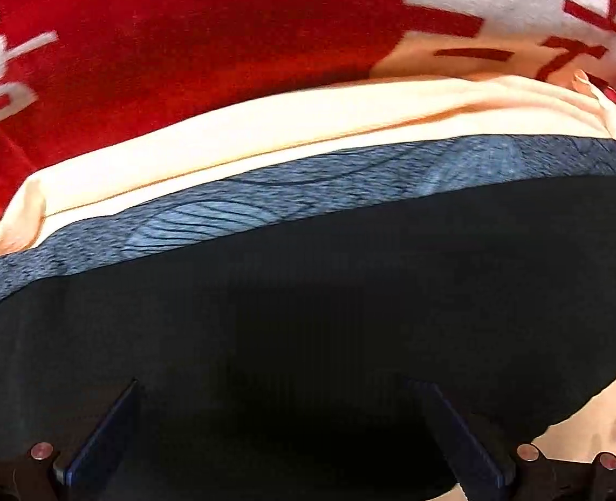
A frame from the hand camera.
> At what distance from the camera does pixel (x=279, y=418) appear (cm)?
Approximately 17.4 centimetres
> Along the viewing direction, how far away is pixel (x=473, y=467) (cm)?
Approximately 7.4 centimetres
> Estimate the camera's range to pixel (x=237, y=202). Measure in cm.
Approximately 22.5 centimetres
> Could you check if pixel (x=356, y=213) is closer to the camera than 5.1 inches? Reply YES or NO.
NO
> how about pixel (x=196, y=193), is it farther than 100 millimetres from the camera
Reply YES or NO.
YES
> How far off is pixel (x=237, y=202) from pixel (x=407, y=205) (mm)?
Approximately 120 millimetres
